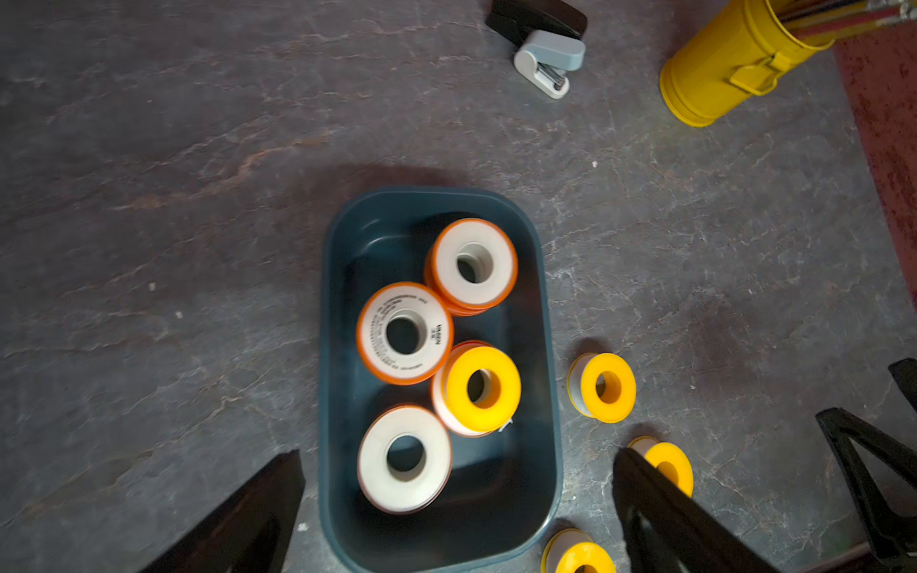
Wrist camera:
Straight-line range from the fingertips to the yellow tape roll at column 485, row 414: 150 millimetres.
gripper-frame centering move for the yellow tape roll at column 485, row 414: 22 millimetres right, 100 millimetres down.
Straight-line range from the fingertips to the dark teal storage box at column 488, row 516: 196 millimetres.
